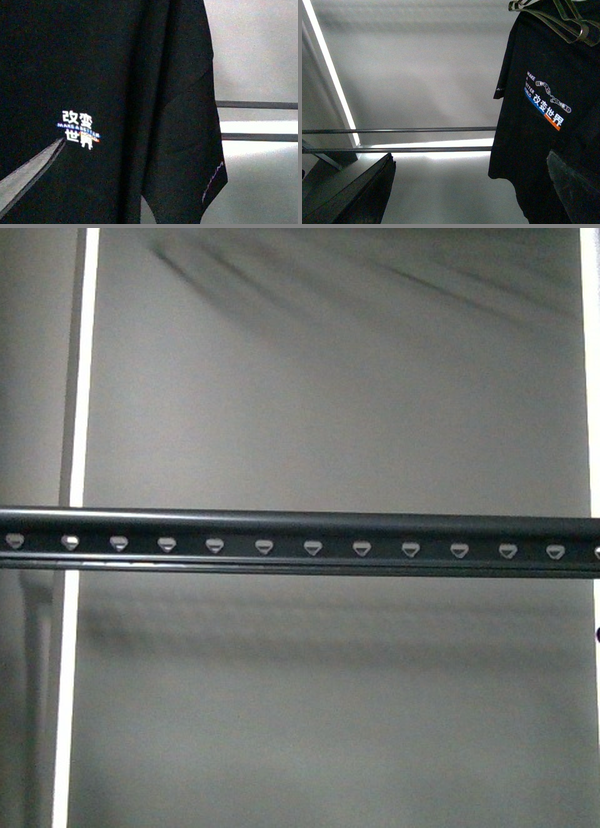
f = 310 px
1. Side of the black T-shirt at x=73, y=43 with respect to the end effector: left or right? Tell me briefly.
Left, no doubt.
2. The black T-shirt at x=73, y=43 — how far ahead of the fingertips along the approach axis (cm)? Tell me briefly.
17.6 centimeters from the fingertips.
